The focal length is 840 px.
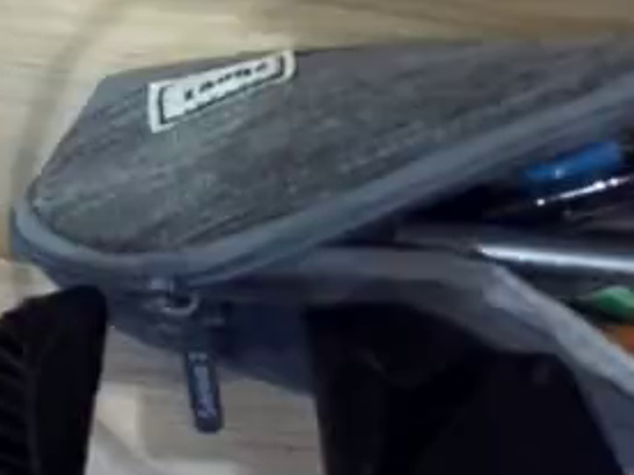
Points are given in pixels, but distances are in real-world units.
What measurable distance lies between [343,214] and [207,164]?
0.034m

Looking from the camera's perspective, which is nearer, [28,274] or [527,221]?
[527,221]

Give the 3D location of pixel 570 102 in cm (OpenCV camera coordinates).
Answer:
(4.8, -2.6, 17.0)

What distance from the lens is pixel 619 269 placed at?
0.214 meters

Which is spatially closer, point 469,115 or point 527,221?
point 469,115

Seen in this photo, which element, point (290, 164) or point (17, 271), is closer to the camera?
point (290, 164)

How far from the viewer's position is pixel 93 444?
0.868ft

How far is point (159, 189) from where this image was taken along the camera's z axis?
0.610 feet

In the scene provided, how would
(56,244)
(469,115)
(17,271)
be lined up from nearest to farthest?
(469,115) < (56,244) < (17,271)

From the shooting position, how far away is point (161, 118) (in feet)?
0.669

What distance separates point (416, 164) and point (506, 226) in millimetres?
78

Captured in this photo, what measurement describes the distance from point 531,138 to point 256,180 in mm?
54

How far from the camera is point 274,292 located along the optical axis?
19.1cm

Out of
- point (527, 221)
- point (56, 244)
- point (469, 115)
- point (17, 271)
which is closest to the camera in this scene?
point (469, 115)

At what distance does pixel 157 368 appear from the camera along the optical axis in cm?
26.0

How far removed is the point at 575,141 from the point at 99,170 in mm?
103

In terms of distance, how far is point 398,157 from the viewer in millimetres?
155

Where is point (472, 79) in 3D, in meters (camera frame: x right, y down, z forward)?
(0.028, -0.030, 0.164)

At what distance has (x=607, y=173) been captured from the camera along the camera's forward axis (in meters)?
0.213

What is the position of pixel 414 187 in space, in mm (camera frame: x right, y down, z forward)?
(17, -9, 152)

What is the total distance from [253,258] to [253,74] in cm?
5.3

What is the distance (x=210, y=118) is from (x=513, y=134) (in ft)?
0.256

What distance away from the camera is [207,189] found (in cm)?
17.6
